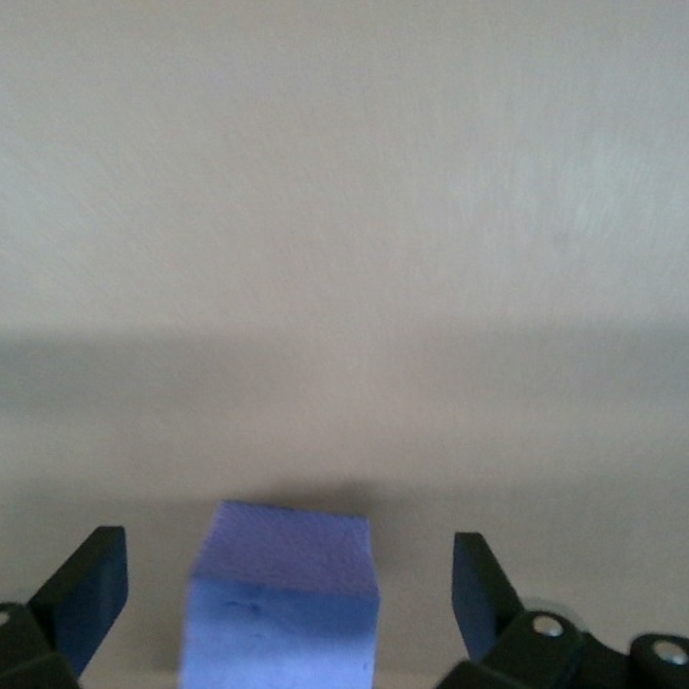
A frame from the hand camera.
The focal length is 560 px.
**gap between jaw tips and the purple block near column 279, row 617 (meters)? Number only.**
0.016

